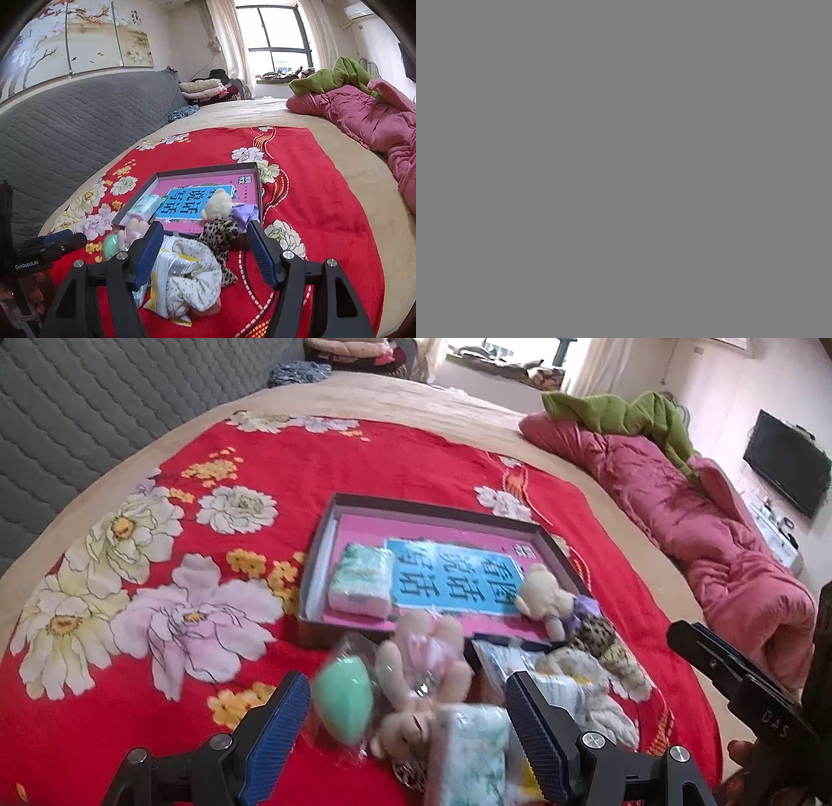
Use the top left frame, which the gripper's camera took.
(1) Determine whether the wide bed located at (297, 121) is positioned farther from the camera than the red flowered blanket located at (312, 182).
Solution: Yes
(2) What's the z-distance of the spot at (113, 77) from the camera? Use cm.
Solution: 84.6
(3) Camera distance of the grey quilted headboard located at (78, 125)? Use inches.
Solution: 23.7
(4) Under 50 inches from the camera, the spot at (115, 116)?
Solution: Yes
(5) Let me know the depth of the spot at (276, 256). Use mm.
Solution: 74
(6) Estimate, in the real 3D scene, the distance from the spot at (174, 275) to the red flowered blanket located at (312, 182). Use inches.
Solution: 13.5
